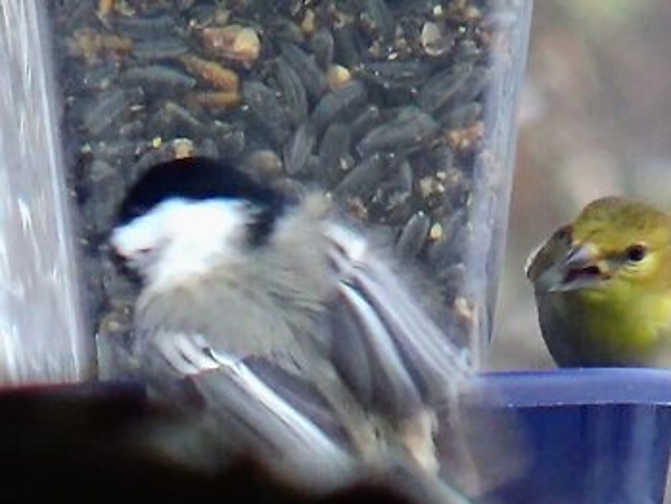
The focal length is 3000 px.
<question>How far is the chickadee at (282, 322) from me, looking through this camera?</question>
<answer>Close to 46 cm.</answer>
